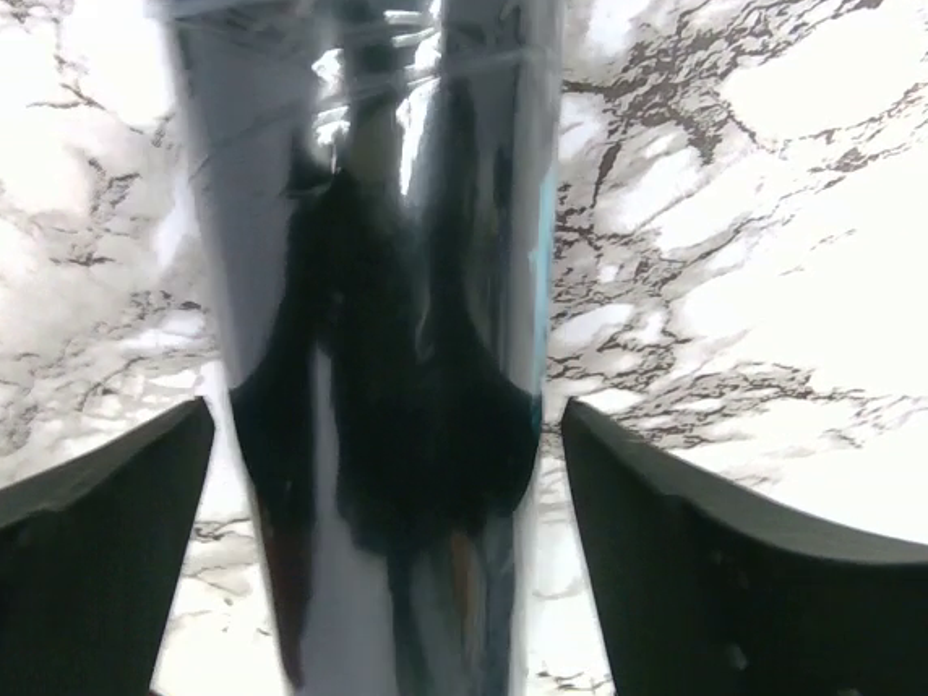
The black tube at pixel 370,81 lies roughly 8 cm from the fingertips.
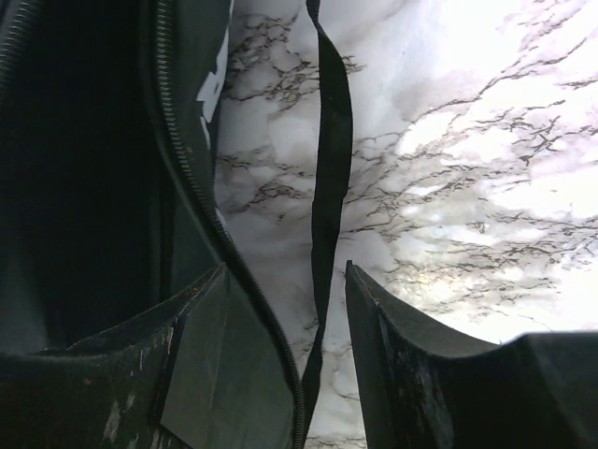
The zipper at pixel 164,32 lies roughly 10 cm from the fingertips.
